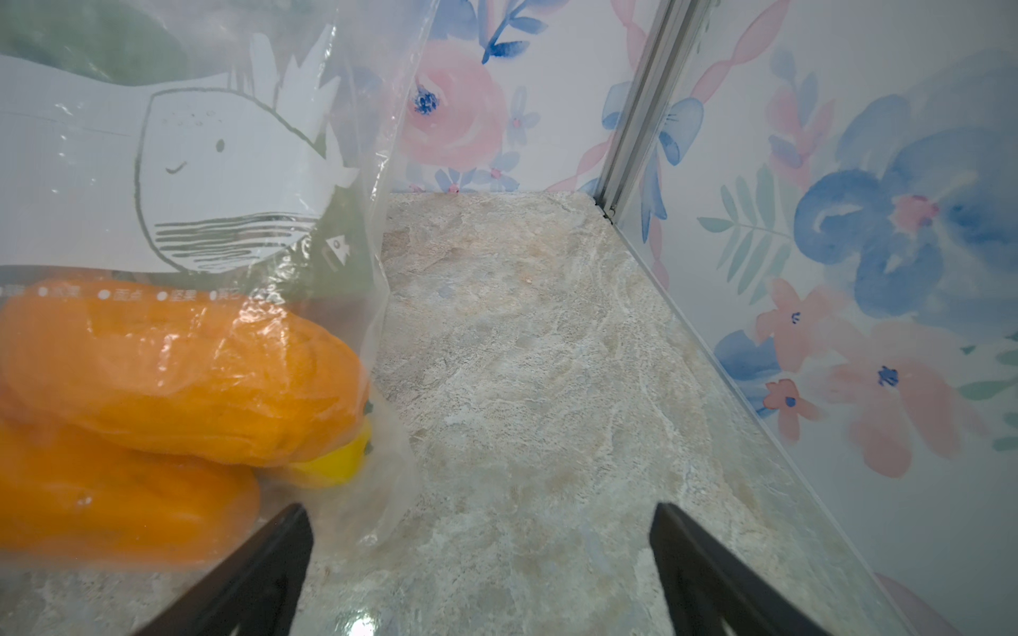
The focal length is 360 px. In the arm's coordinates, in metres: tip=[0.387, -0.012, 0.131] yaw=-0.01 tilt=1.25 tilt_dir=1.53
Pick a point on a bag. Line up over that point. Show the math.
Bag: at (199, 124)
Going straight down, the gripper lands at: (460, 608)
Gap right in the picture ≈ -0.121 m
Gap up in the picture ≈ 0.117 m
Picture right, in the arm's axes = (cos(yaw), sin(yaw)) = (cos(-0.01), sin(-0.01)) = (1.000, -0.010)
Picture up, in the arm's axes = (-sin(yaw), cos(yaw)) = (0.010, 1.000)
Move = gap right × picture right + gap up × picture up = -0.121 × (1.000, -0.010) + 0.117 × (0.010, 1.000) = (-0.120, 0.118) m
Goal = tip + move = (0.387, -0.012) + (-0.120, 0.118) = (0.267, 0.106) m
Distance to move = √((-0.120)² + 0.118²) = 0.168 m
Lined up before moving (within 0.02 m)? 0.168 ≥ 0.02, so no
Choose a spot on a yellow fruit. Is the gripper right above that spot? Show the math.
Yellow fruit: at (217, 378)
Going straight down, the gripper lands at: (460, 608)
Gap right in the picture ≈ -0.097 m
Gap up in the picture ≈ 0.043 m
Picture right, in the arm's axes = (cos(yaw), sin(yaw)) = (cos(-0.01), sin(-0.01)) = (1.000, -0.010)
Picture up, in the arm's axes = (-sin(yaw), cos(yaw)) = (0.010, 1.000)
Move = gap right × picture right + gap up × picture up = -0.097 × (1.000, -0.010) + 0.043 × (0.010, 1.000) = (-0.097, 0.044) m
Goal = tip + move = (0.387, -0.012) + (-0.097, 0.044) = (0.290, 0.032) m
Distance to move = √((-0.097)² + 0.044²) = 0.107 m
Lined up (within 0.02 m)? 0.107 ≥ 0.02, so no
